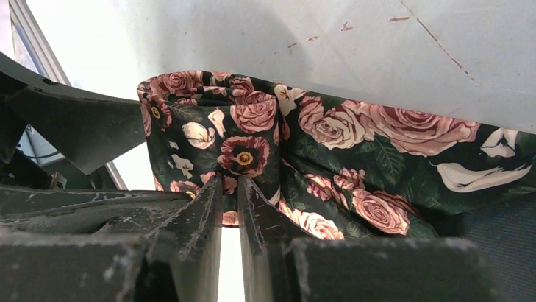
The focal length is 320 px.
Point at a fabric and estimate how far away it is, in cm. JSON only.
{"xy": [367, 169], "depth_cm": 12.8}
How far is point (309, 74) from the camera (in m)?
0.14
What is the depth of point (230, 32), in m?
0.17
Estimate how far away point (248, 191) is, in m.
0.12
